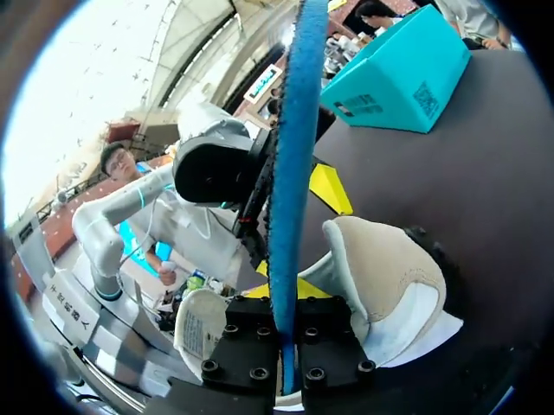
<question>Compute the depth difference, the surface at <204, 79> minus the surface at <142, 207>.
a. 9319 mm
b. 4253 mm</question>
<answer>b</answer>
<question>Compute the depth difference, the surface at <155, 130> minus the surface at <196, 346>.
a. 3056 mm
b. 4381 mm</question>
<answer>b</answer>
<question>Compute the depth difference, the surface at <157, 298> minus the surface at <202, 224>.
a. 1612 mm
b. 628 mm
c. 2583 mm
d. 1006 mm</question>
<answer>d</answer>
<question>Give me the depth of the surface at <357, 77>.
a. 211 mm
b. 110 mm</question>
<answer>a</answer>
<question>What distance is there between the surface at <196, 346> and the surface at <142, 207>?
a. 1283 mm
b. 274 mm
c. 593 mm</question>
<answer>c</answer>
<question>Checking: how far is the surface at <204, 79> from the surface at <157, 298>?
a. 6782 mm
b. 26405 mm
c. 13382 mm</question>
<answer>a</answer>
